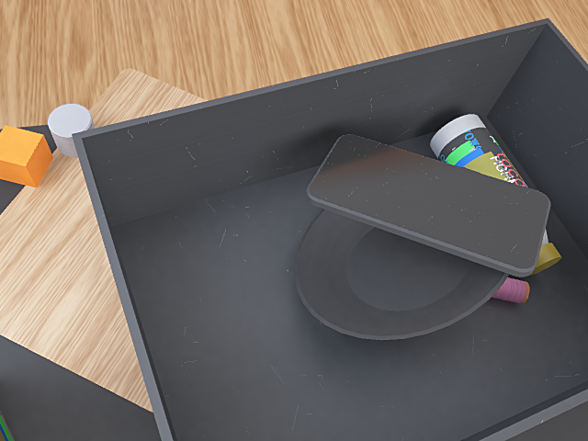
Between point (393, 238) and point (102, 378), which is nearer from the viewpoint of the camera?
point (102, 378)

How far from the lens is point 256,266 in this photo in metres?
0.449

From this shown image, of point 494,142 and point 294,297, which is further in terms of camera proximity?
point 494,142

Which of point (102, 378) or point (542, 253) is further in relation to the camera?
point (542, 253)

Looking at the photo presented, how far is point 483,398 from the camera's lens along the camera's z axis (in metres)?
0.420

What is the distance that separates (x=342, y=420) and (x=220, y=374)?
9.3cm

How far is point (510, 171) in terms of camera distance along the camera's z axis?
466 millimetres

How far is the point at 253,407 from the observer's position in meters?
0.396

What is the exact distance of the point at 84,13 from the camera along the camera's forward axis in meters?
1.561

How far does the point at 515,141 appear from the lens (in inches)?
20.83

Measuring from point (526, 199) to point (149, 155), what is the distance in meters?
0.264

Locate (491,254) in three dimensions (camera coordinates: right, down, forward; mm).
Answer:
(126, 21, 358)

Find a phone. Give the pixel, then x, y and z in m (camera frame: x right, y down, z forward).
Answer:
(433,203), at (0.095, -0.012, 0.386)

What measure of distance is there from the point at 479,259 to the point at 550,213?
0.626 feet

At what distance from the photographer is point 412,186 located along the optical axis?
397mm

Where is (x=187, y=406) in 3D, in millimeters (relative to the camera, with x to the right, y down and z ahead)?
(-75, 131, 391)

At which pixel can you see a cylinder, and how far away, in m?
(68,125), 0.460 m

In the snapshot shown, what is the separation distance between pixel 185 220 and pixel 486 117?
313mm

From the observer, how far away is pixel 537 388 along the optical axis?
0.429 m

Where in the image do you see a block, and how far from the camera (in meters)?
(20,156), 0.438 meters
